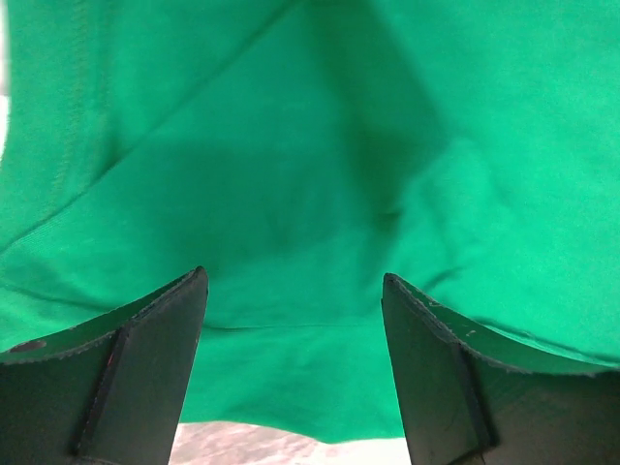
From the viewpoint of this photo, the spot at x=378, y=170 is 0.17 metres away.
Of the spot at x=386, y=40 and the spot at x=548, y=168, the more remote from the camera is the spot at x=548, y=168.
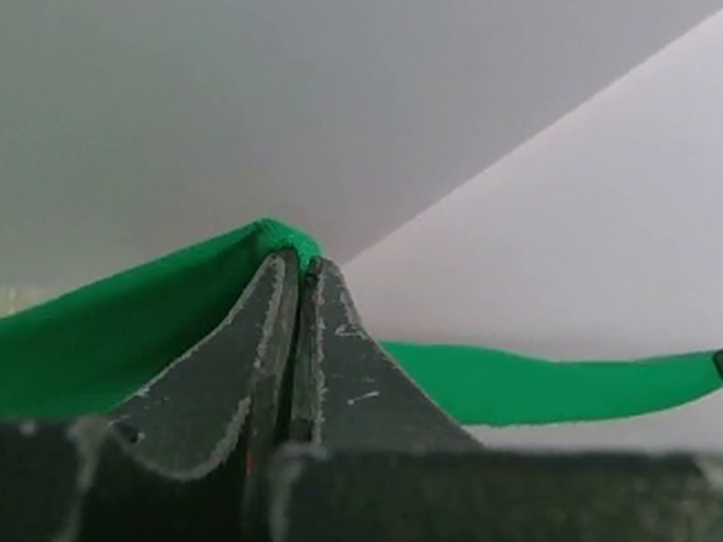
From the viewpoint of this photo, the spot at x=199, y=423 is 0.08 metres away.
Of the spot at x=639, y=118 and the spot at x=563, y=467, the more remote from the camera is the spot at x=639, y=118.
